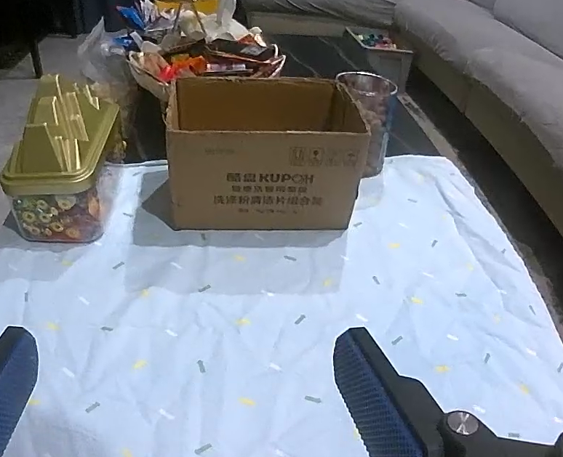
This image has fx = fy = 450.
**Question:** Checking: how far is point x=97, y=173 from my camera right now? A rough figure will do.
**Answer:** about 50 cm

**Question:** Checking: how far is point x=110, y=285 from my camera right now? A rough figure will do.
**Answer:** about 49 cm

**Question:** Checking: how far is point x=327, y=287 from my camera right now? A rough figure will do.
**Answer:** about 52 cm

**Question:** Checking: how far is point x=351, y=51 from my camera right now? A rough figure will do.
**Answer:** about 118 cm

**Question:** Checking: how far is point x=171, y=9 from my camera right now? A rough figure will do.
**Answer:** about 108 cm

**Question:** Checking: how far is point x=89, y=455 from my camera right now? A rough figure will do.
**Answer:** about 33 cm

